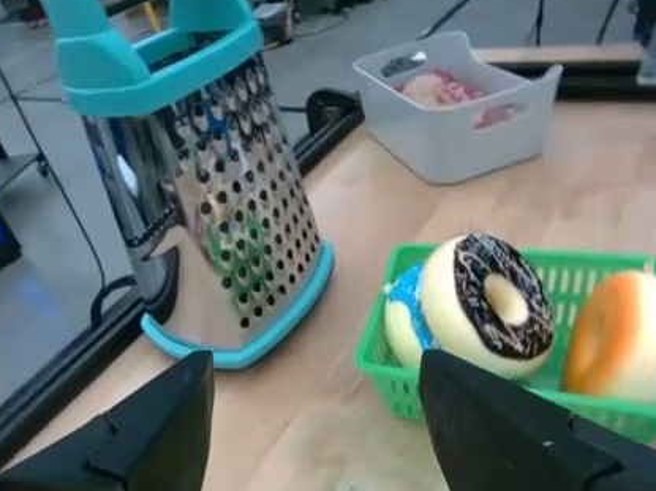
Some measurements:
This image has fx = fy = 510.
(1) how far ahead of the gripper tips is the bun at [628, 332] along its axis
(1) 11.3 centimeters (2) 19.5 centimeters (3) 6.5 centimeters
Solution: 1
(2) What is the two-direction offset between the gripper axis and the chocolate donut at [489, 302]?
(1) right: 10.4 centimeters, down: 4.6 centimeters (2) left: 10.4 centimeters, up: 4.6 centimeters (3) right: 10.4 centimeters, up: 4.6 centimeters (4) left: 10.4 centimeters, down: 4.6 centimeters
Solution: 1
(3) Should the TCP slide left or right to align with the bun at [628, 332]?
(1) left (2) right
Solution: 2
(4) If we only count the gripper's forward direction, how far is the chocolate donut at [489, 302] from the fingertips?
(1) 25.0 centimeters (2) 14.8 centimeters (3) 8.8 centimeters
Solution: 2
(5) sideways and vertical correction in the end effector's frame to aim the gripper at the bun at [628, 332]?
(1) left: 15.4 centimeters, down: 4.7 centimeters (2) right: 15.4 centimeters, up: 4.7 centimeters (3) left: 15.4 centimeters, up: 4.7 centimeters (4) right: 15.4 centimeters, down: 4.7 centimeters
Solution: 4
